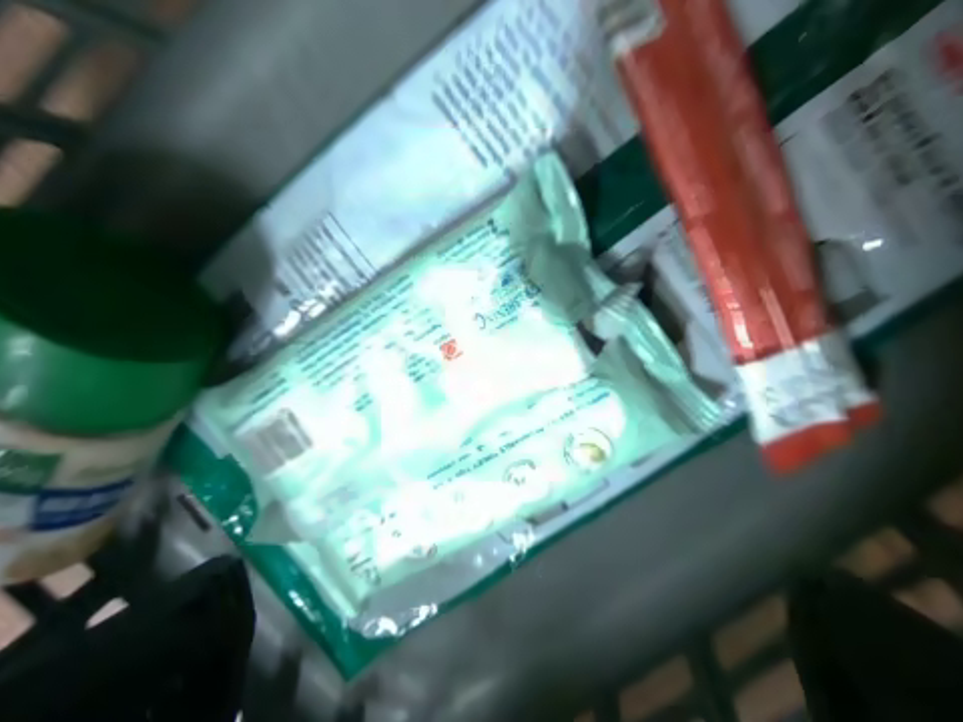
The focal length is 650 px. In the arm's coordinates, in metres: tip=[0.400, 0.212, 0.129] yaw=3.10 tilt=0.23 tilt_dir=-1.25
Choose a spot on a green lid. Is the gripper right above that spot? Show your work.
Green lid: pixel (39, 402)
Going straight down, the gripper lands at: (535, 417)
Offset right in the image ≈ -0.111 m
Offset up in the image ≈ 0.009 m
Image right, in the arm's axes = (cos(yaw), sin(yaw)) = (cos(3.10), sin(3.10)) = (-0.999, 0.042)
Image up, in the arm's axes = (-sin(yaw), cos(yaw)) = (-0.042, -0.999)
Move = offset right × image right + offset up × image up = -0.111 × (-0.999, 0.042) + 0.009 × (-0.042, -0.999) = (0.111, -0.014) m
New position = tip + move = (0.400, 0.212) + (0.111, -0.014) = (0.511, 0.198) m
Length of the move = √(0.111² + (-0.014)²) = 0.112 m
Lined up (within 0.02 m)? 0.112 ≥ 0.02, so no
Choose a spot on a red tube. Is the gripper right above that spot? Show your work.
Red tube: pixel (731, 221)
Going straight down, the gripper lands at: (535, 417)
Offset right in the image ≈ 0.048 m
Offset up in the image ≈ 0.051 m
Image right, in the arm's axes = (cos(yaw), sin(yaw)) = (cos(3.10), sin(3.10)) = (-0.999, 0.042)
Image up, in the arm's axes = (-sin(yaw), cos(yaw)) = (-0.042, -0.999)
Move = offset right × image right + offset up × image up = 0.048 × (-0.999, 0.042) + 0.051 × (-0.042, -0.999) = (-0.050, -0.049) m
New position = tip + move = (0.400, 0.212) + (-0.050, -0.049) = (0.350, 0.163) m
Length of the move = √((-0.050)² + (-0.049)²) = 0.070 m
Lined up (within 0.02 m)? 0.070 ≥ 0.02, so no
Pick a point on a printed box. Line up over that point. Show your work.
Printed box: pixel (911, 141)
Going straight down, the gripper lands at: (535, 417)
Offset right in the image ≈ 0.091 m
Offset up in the image ≈ 0.071 m
Image right, in the arm's axes = (cos(yaw), sin(yaw)) = (cos(3.10), sin(3.10)) = (-0.999, 0.042)
Image up, in the arm's axes = (-sin(yaw), cos(yaw)) = (-0.042, -0.999)
Move = offset right × image right + offset up × image up = 0.091 × (-0.999, 0.042) + 0.071 × (-0.042, -0.999) = (-0.094, -0.067) m
New position = tip + move = (0.400, 0.212) + (-0.094, -0.067) = (0.306, 0.145) m
Length of the move = √((-0.094)² + (-0.067)²) = 0.115 m
Already lined up (within 0.02 m)? 0.115 ≥ 0.02, so no
